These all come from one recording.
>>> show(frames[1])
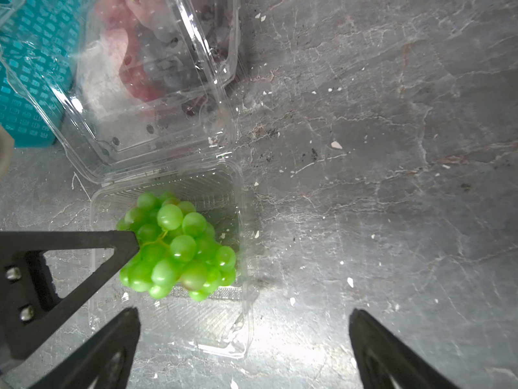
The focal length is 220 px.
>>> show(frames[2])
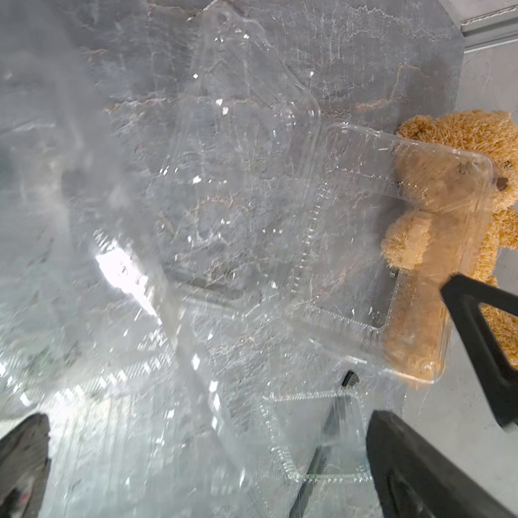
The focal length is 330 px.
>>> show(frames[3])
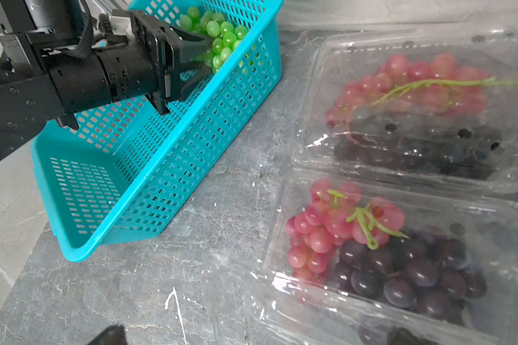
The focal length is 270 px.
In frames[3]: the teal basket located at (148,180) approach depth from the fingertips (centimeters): 19
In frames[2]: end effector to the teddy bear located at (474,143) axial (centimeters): 30
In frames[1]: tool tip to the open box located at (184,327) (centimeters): 17
